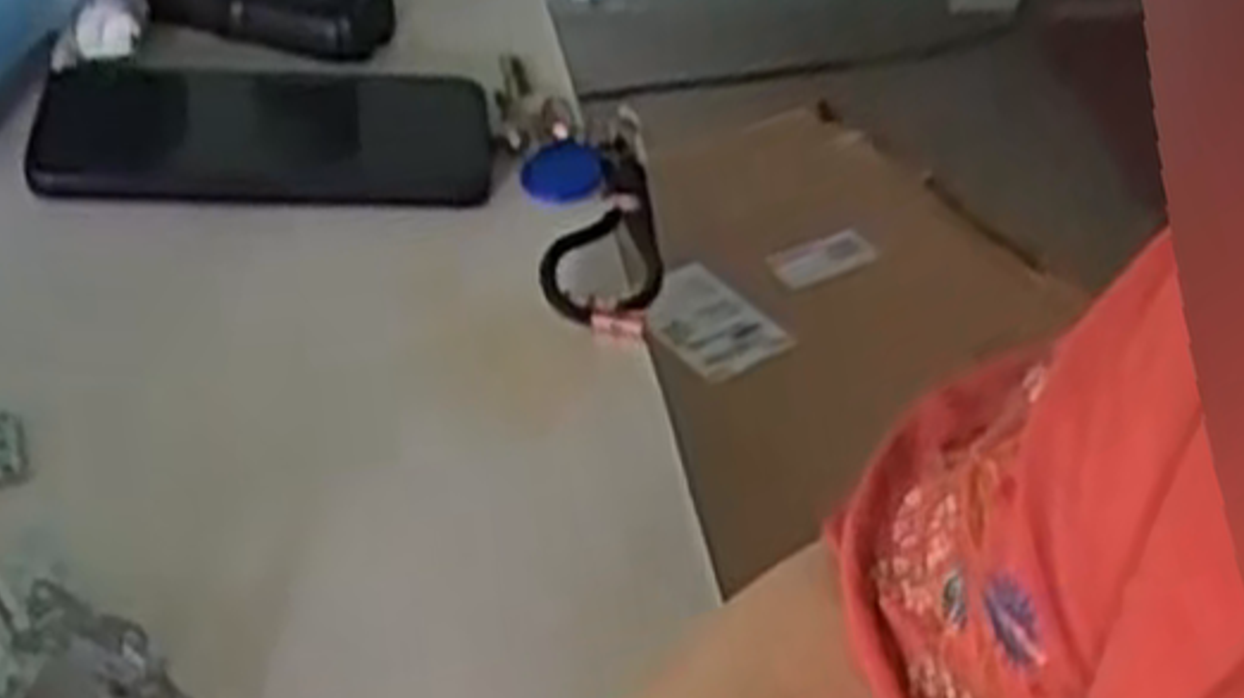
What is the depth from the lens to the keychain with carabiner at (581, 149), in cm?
68.9
